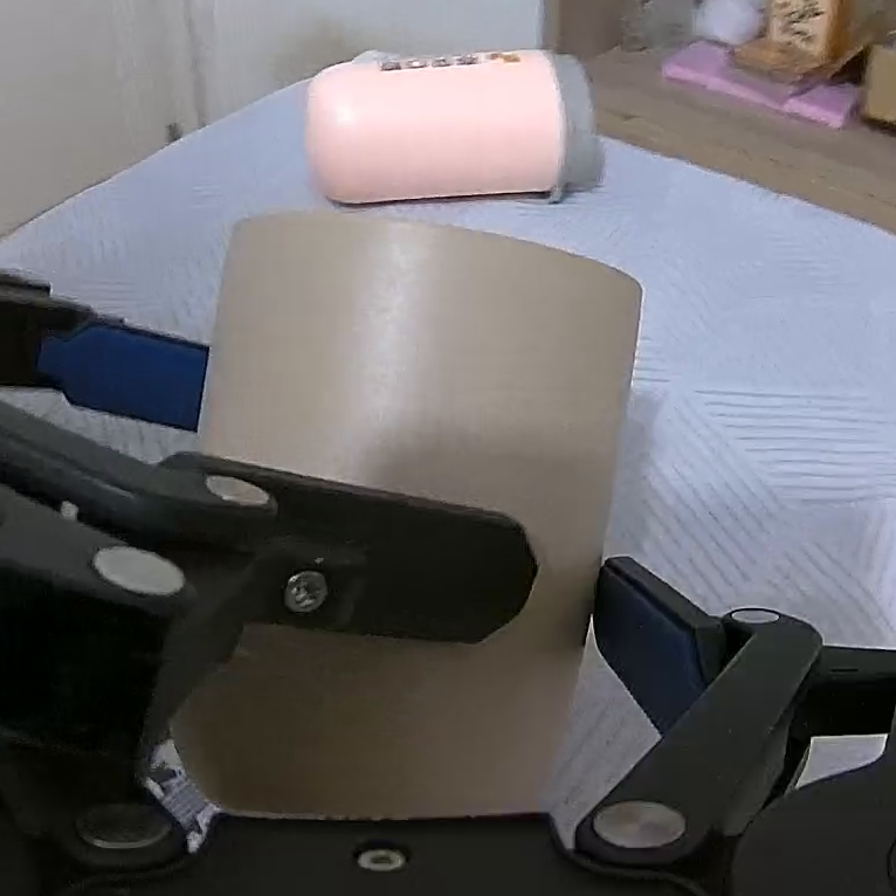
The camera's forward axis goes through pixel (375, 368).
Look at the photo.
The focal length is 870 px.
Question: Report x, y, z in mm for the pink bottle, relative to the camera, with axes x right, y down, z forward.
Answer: [28, -97, 332]

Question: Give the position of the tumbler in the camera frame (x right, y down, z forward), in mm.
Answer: [6, 1, 111]

